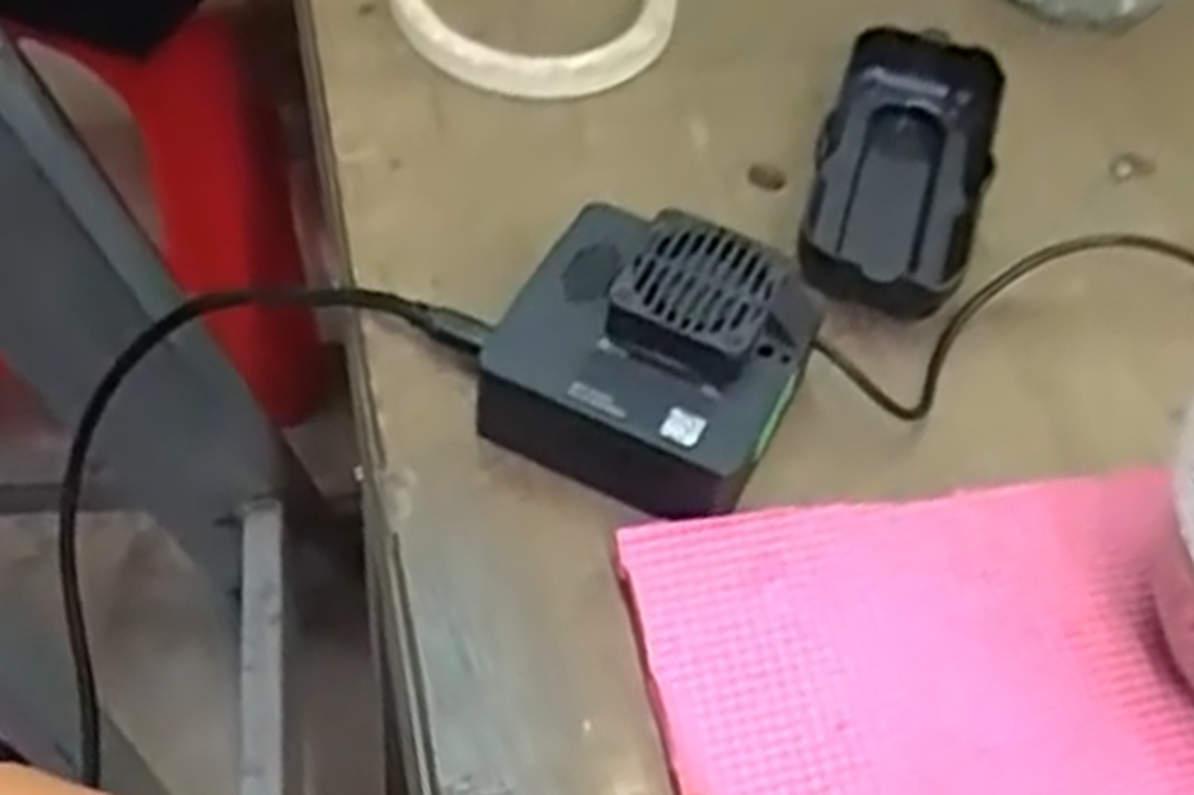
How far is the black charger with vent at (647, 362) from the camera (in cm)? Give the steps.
Edge pixels: (516, 296), (782, 420)
Real span ≈ 8.2 cm
Span in the image = √((782 - 516)² + (420 - 296)²) = 293 px
Focal length ≈ 1490 px
Distance = focal length · real span / span in the image = 1490 · 8.2 / 293 = 41.7 cm
